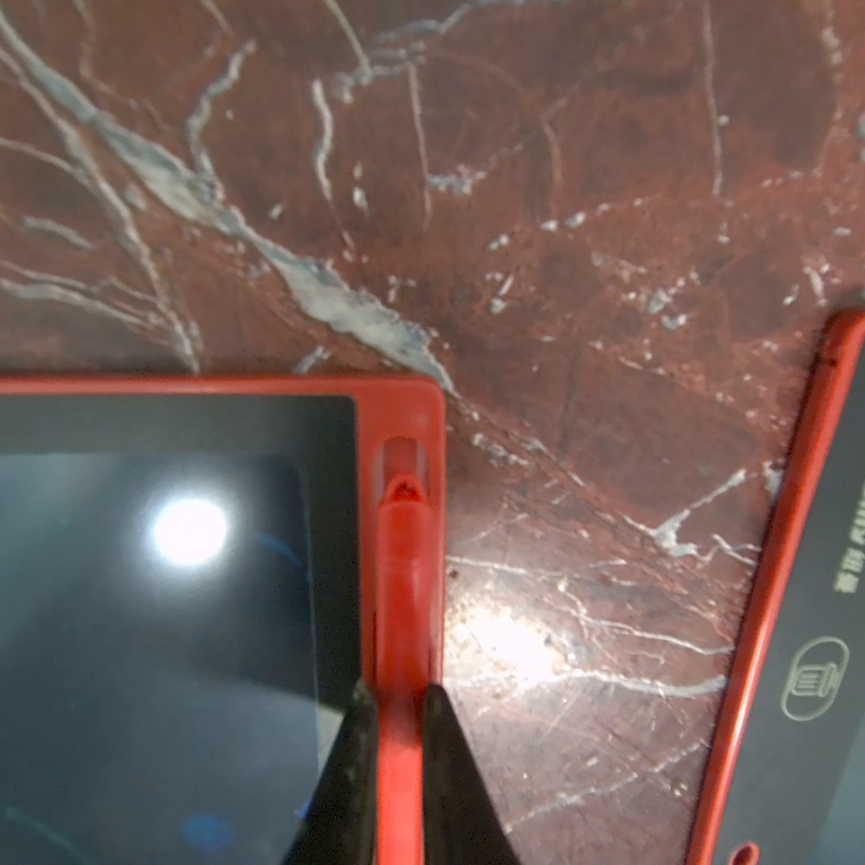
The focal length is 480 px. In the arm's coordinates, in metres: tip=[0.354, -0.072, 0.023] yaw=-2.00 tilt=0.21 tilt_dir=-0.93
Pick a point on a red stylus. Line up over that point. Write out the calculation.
Red stylus: at (403, 592)
Spot straight below the gripper: (398, 704)
Offset right in the picture: about 0.000 m
Offset up in the picture: about 0.025 m
Picture right, in the arm's axes = (cos(yaw), sin(yaw)) = (cos(-2.00), sin(-2.00)) = (-0.416, -0.909)
Picture up, in the arm's axes = (-sin(yaw), cos(yaw)) = (0.909, -0.416)
Move = offset right * picture right + offset up * picture up = 0.000 * (-0.416, -0.909) + 0.025 * (0.909, -0.416) = (0.023, -0.010) m
New position = tip + move = (0.354, -0.072) + (0.023, -0.010) = (0.377, -0.082) m
Length of the move = sqrt(0.023^2 + (-0.010)^2) = 0.025 m
Already lined up (within 0.02 m)? 0.025 >= 0.02, so no
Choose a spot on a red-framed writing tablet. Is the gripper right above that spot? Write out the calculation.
Red-framed writing tablet: at (6, 636)
Spot straight below the gripper: (398, 704)
Offset right in the picture: about -0.072 m
Offset up in the picture: about 0.016 m
Picture right, in the arm's axes = (cos(yaw), sin(yaw)) = (cos(-2.00), sin(-2.00)) = (-0.416, -0.909)
Picture up, in the arm's axes = (-sin(yaw), cos(yaw)) = (0.909, -0.416)
Move = offset right * picture right + offset up * picture up = -0.072 * (-0.416, -0.909) + 0.016 * (0.909, -0.416) = (0.044, 0.059) m
New position = tip + move = (0.354, -0.072) + (0.044, 0.059) = (0.398, -0.013) m
Length of the move = sqrt(0.044^2 + 0.059^2) = 0.074 m
Lined up (within 0.02 m)? 0.074 >= 0.02, so no
